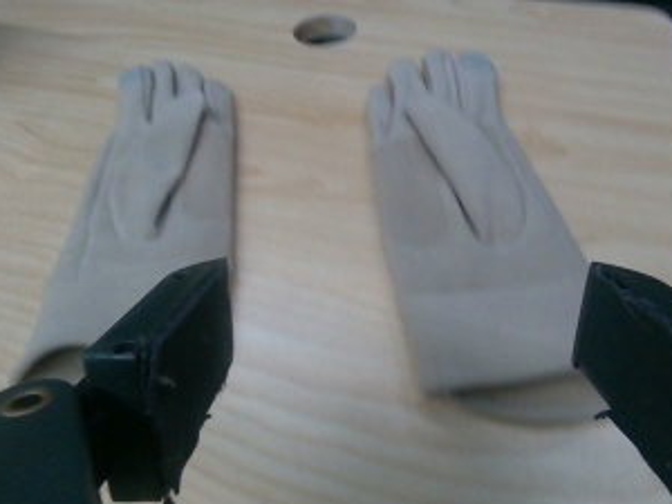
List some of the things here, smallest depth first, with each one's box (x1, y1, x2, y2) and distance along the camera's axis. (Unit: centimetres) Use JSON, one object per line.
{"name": "beige leather glove", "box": [367, 52, 603, 421], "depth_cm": 21.4}
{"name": "beige leather glove", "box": [13, 63, 235, 381], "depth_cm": 25.1}

